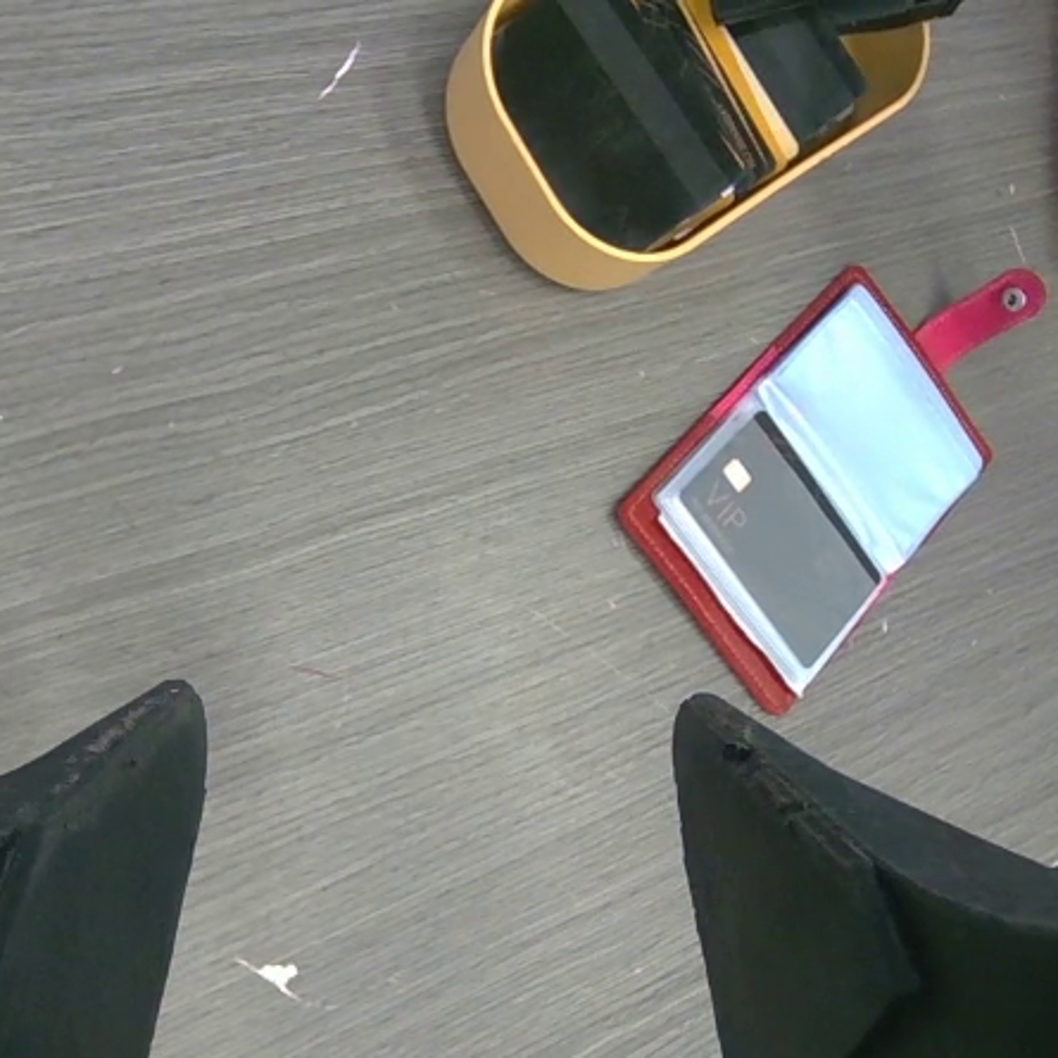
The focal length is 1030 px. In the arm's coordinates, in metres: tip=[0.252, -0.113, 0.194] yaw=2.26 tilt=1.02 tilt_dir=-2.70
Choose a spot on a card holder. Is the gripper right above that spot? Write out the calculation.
Card holder: at (811, 490)
Where the gripper would land: (224, 691)
Offset right in the image ≈ 0.216 m
Offset up in the image ≈ 0.076 m
Image right, in the arm's axes = (cos(yaw), sin(yaw)) = (cos(2.26), sin(2.26)) = (-0.636, 0.772)
Image up, in the arm's axes = (-sin(yaw), cos(yaw)) = (-0.772, -0.636)
Move = offset right * image right + offset up * image up = 0.216 * (-0.636, 0.772) + 0.076 * (-0.772, -0.636) = (-0.196, 0.118) m
Target = tip + move = (0.252, -0.113) + (-0.196, 0.118) = (0.056, 0.005) m
Length of the move = sqrt((-0.196)^2 + 0.118^2) = 0.229 m
Lined up (within 0.02 m)? 0.229 >= 0.02, so no
